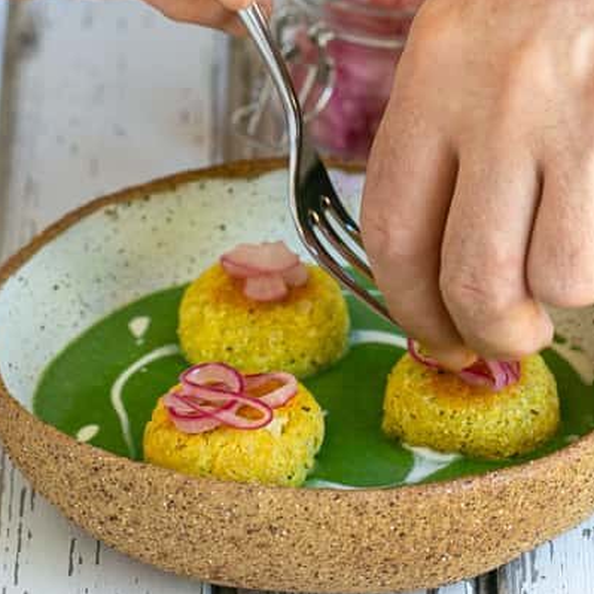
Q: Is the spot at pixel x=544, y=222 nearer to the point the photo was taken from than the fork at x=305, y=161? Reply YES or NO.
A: YES
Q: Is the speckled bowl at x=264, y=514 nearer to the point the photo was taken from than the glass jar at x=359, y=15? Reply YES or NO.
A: YES
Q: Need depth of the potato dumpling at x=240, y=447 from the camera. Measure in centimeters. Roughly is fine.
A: 75 centimeters
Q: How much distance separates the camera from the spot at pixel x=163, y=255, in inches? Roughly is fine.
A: 33 inches
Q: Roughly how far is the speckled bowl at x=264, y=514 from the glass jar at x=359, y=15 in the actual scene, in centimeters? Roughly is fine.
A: 23 centimeters
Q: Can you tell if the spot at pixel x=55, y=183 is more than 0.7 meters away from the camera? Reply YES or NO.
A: YES
